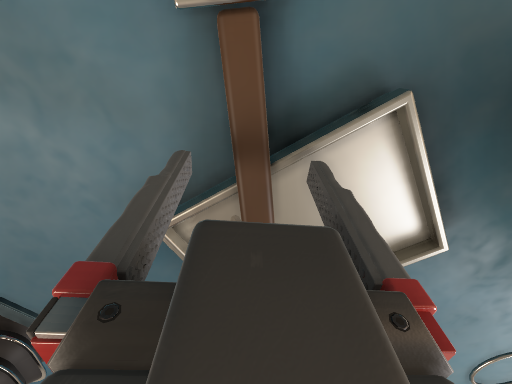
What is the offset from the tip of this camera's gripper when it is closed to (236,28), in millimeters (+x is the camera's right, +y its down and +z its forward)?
(-8, -79, -24)

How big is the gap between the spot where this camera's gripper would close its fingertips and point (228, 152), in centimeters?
4.3

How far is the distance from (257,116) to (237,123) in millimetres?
14

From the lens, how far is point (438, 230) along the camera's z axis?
216 millimetres

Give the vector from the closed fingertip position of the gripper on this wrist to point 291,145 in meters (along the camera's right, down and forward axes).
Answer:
(0.032, -0.020, 0.027)

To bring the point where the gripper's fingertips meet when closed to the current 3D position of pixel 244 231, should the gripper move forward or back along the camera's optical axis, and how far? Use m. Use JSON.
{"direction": "back", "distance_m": 0.120}

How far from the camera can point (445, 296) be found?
0.993 ft

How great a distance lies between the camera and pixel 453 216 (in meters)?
0.24

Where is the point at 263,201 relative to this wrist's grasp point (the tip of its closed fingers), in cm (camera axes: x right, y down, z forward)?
(0.9, 2.4, 1.2)

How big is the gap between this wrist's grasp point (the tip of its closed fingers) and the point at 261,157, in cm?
1.0

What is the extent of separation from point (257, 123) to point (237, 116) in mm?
14

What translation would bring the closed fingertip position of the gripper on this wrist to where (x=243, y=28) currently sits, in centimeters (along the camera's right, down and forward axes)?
(-0.4, -7.9, -2.4)

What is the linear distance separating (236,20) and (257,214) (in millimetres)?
125

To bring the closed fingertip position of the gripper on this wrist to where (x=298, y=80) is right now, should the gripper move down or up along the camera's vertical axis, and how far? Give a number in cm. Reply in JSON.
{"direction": "up", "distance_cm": 6.4}

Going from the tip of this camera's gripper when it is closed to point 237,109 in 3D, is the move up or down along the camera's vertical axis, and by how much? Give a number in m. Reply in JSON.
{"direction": "up", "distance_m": 0.037}

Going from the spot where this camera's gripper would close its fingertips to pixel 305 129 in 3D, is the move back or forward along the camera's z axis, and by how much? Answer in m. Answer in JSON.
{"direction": "forward", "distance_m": 0.026}

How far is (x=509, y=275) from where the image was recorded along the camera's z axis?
11.25 inches

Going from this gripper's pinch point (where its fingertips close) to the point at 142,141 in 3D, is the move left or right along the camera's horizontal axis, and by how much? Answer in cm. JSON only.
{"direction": "left", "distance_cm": 8.8}

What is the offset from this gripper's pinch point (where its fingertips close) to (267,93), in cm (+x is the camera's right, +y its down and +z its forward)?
(1.2, -5.6, 1.2)

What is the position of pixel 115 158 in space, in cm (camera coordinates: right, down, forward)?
(-11.8, -2.8, 20.3)
